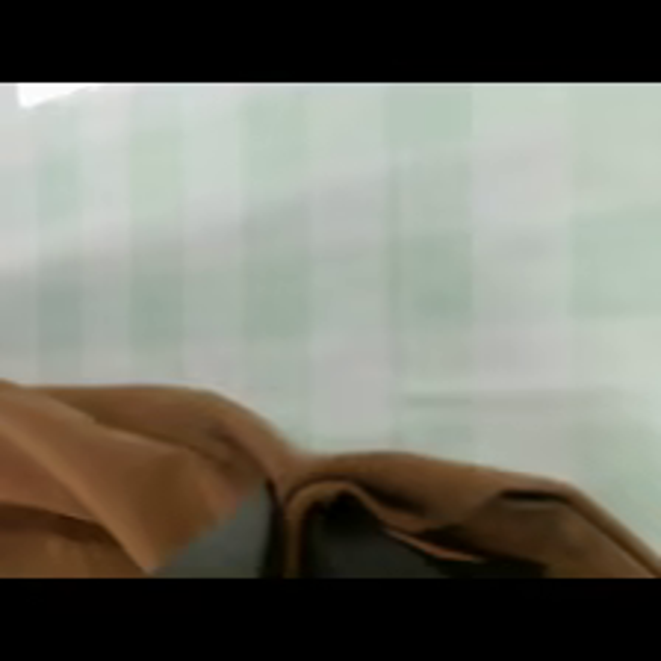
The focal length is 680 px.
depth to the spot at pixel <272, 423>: 34 centimetres
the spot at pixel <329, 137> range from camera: 33 centimetres
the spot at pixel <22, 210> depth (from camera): 44 centimetres
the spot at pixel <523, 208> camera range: 28 centimetres
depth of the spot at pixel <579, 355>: 27 centimetres
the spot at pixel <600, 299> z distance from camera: 26 centimetres
